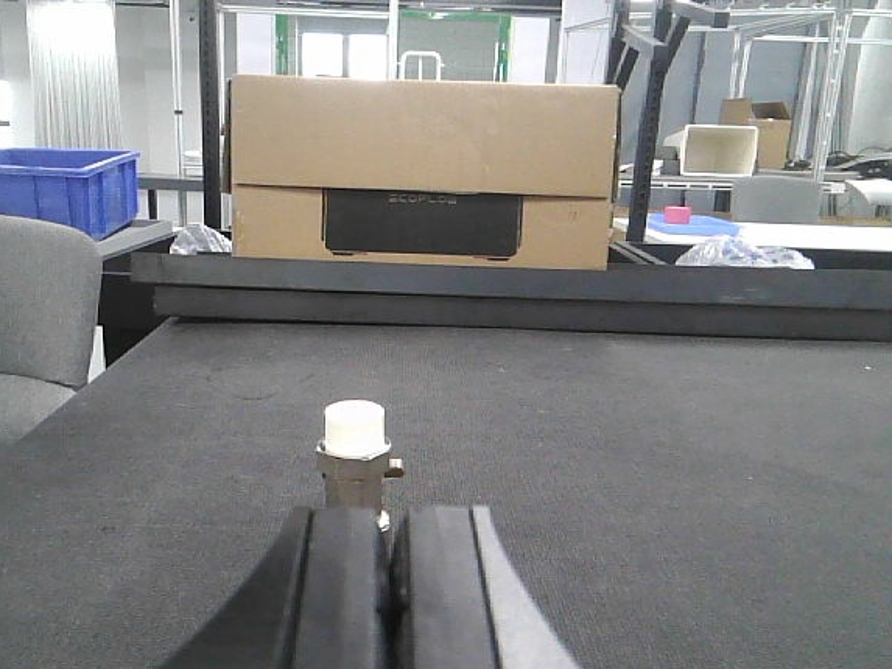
[INFO] the cardboard box located at (x=427, y=171) end-to-end length: 43.8 cm
[INFO] the cardboard box located at (x=427, y=171) width across: 20.6 cm
[INFO] the blue bin located at (x=84, y=190) distance from the cardboard box located at (x=427, y=171): 75.7 cm
